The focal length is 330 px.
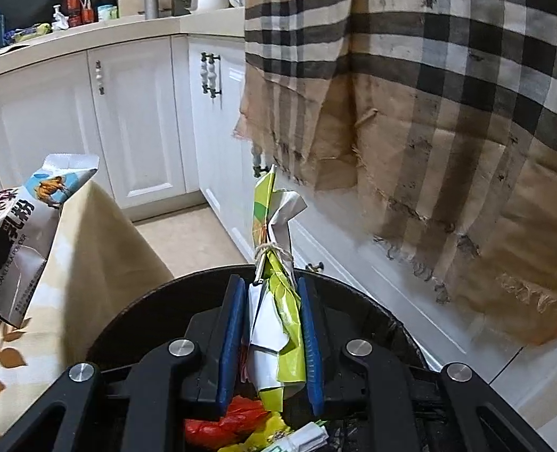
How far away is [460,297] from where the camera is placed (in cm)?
25.1

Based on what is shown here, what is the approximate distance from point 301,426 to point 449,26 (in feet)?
1.23

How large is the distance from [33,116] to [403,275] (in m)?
1.17

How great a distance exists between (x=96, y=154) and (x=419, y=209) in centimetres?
112.7

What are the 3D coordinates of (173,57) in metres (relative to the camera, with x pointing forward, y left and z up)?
(0.984, 0.361, 0.575)

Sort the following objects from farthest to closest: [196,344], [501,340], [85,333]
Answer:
[501,340] → [85,333] → [196,344]

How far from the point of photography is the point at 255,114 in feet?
1.68

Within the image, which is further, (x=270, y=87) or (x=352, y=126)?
(x=270, y=87)

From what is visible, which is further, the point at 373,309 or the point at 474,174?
the point at 373,309

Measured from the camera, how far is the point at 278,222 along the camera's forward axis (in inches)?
5.20

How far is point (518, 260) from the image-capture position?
18.9 centimetres

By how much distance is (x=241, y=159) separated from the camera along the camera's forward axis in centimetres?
78.8

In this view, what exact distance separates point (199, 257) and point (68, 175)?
97.2 cm

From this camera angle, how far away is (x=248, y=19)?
45.5 cm

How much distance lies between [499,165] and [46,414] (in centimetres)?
26.4

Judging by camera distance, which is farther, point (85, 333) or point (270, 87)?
point (270, 87)

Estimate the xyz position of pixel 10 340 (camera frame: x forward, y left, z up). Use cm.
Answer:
(14.7, 16.8, -7.6)

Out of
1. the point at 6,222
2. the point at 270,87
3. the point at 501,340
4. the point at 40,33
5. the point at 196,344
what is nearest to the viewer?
the point at 196,344

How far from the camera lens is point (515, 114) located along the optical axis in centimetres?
16.9

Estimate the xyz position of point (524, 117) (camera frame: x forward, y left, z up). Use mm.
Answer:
(162, -163, 67)

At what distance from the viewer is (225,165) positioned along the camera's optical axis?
924mm

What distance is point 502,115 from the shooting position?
0.581ft

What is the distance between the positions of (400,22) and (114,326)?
35.0 centimetres
